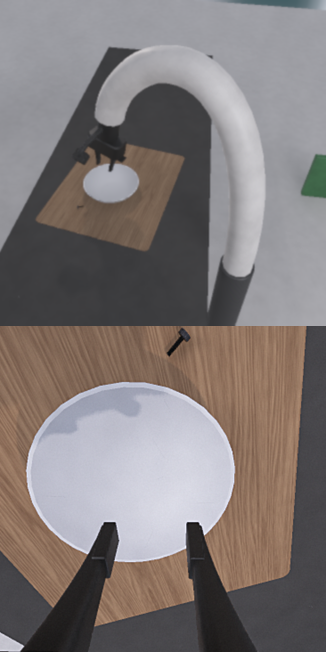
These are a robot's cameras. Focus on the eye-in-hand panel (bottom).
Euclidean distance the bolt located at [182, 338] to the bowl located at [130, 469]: 4.6 inches
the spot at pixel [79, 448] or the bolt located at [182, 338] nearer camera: the bolt located at [182, 338]
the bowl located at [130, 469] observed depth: 8.9 inches
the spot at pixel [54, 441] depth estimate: 7.0 inches
